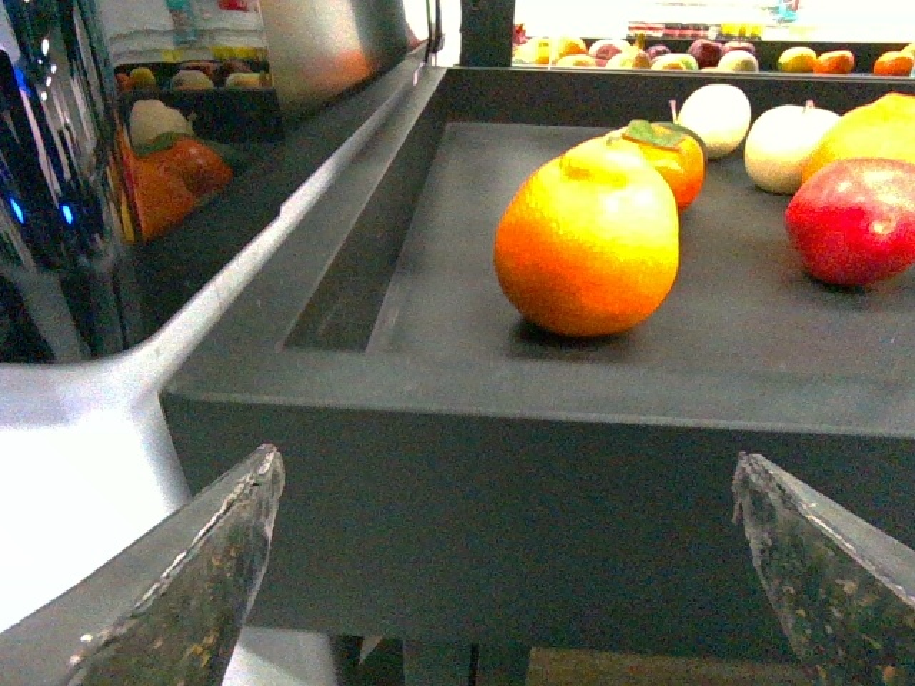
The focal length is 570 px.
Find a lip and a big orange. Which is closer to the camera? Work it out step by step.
Lip: at (543, 392), depth ≈ 16.2 cm
Big orange: at (586, 243), depth ≈ 24.3 cm
Depths: 16.2 < 24.3
Closer to the camera: lip
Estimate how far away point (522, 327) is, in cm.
29.9
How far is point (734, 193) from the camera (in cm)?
52.2
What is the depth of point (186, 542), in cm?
7.3
